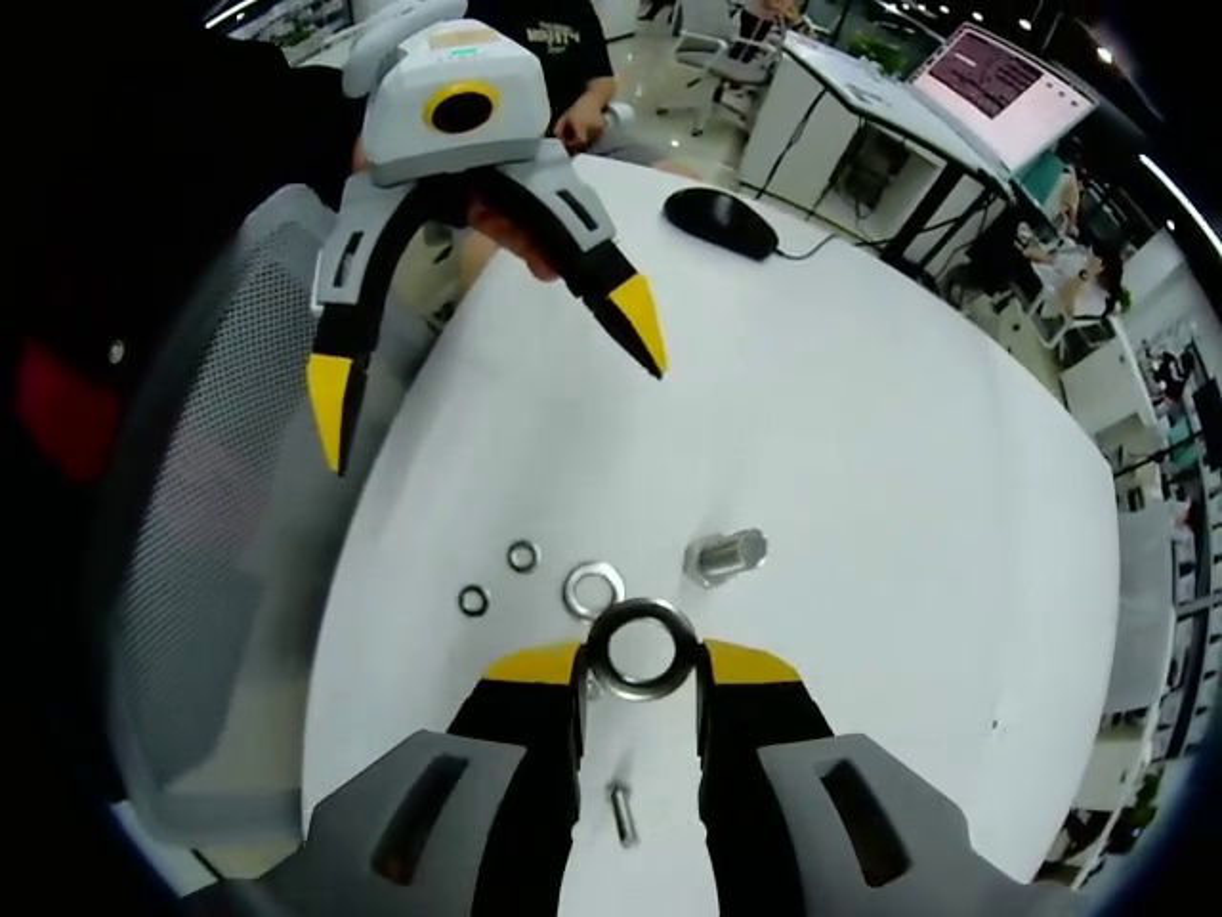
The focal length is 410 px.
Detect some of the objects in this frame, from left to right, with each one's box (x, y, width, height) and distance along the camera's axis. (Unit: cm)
1. white office desk: [304, 157, 815, 760]; 26.5 cm
2. black computer mouse: [663, 187, 116, 73]; 30.5 cm
3. small silver screw: [685, 529, 83, 59]; 20.0 cm

